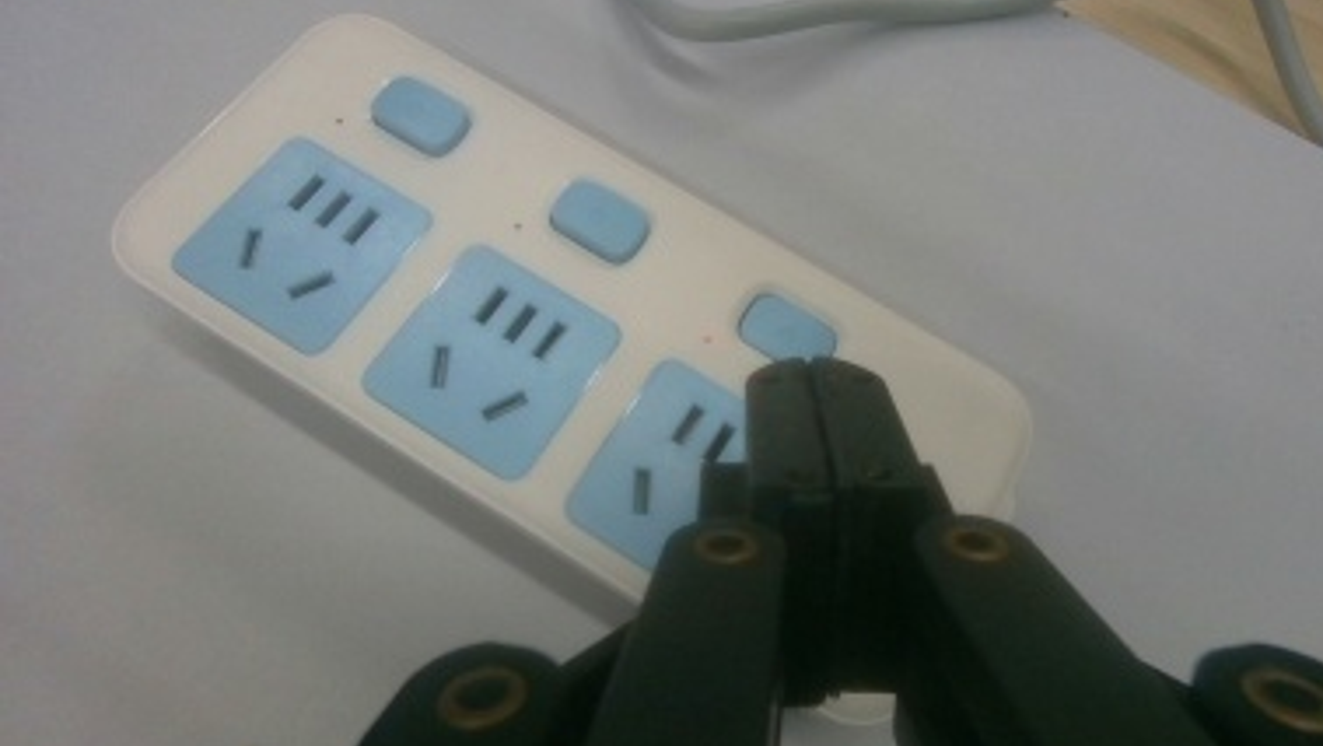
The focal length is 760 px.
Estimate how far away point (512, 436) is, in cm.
13.1
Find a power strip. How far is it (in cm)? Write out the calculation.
Location: (477, 278)
Edge pixels: (483, 501), (669, 184)
Apparent span = sqrt((669 - 483)^2 + (501 - 184)^2) = 368 px
True span: about 6.9 cm
Depth = focal length * true span / apparent span = 760 * 6.9 / 368 = 14.2 cm
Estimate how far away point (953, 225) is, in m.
0.190
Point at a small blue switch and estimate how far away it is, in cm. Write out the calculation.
Location: (425, 117)
Edge pixels: (378, 94), (460, 135)
Apparent span = sqrt((460 - 378)^2 + (135 - 94)^2) = 92 px
True span: about 1.8 cm
Depth = focal length * true span / apparent span = 760 * 1.8 / 92 = 14.9 cm
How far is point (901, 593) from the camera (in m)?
0.076
